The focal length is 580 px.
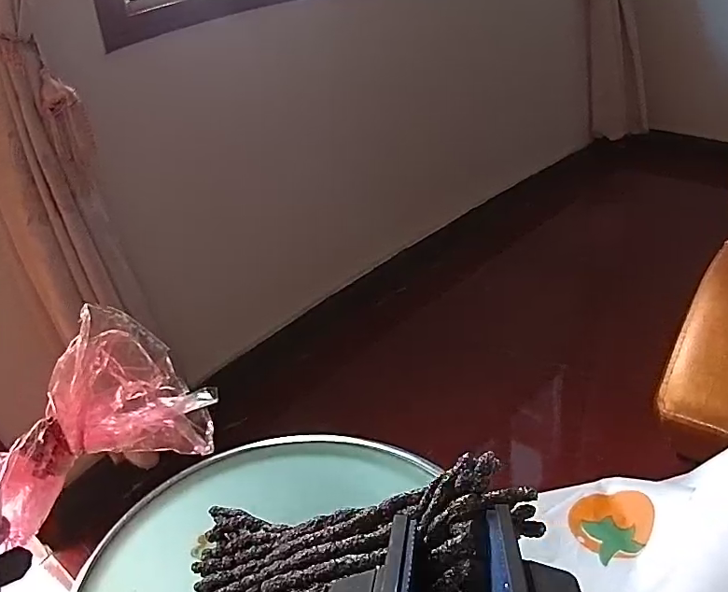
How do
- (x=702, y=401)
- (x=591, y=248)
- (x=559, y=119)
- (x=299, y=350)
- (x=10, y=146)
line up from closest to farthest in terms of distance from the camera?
(x=702, y=401), (x=10, y=146), (x=299, y=350), (x=591, y=248), (x=559, y=119)

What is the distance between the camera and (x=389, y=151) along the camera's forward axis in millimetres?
1543

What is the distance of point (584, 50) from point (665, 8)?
452 mm

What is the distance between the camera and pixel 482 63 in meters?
1.714

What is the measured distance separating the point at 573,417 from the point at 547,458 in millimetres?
135

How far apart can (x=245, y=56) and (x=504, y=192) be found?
1100 millimetres

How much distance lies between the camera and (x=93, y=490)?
1101 millimetres

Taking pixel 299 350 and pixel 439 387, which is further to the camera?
pixel 299 350

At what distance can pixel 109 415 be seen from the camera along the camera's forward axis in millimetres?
194

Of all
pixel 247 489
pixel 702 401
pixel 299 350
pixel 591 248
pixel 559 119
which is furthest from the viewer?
pixel 559 119

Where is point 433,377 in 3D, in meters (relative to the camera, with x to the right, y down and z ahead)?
(0.164, 0.193, 1.352)

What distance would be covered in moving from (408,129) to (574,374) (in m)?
0.806

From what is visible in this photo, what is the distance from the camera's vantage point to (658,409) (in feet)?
2.301

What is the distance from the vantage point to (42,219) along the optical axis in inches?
32.96

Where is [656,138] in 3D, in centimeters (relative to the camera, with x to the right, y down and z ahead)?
(128.0, -75.5, 230.0)

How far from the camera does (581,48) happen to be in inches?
82.41

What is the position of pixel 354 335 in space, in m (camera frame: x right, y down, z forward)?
(-0.027, 0.107, 1.564)

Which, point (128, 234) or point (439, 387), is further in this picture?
point (439, 387)

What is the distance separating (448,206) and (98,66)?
3.728 ft

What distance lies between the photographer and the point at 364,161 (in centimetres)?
149.4

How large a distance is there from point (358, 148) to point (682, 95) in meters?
1.645

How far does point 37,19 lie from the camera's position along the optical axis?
2.731 feet

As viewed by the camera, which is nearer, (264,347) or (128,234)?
(128,234)
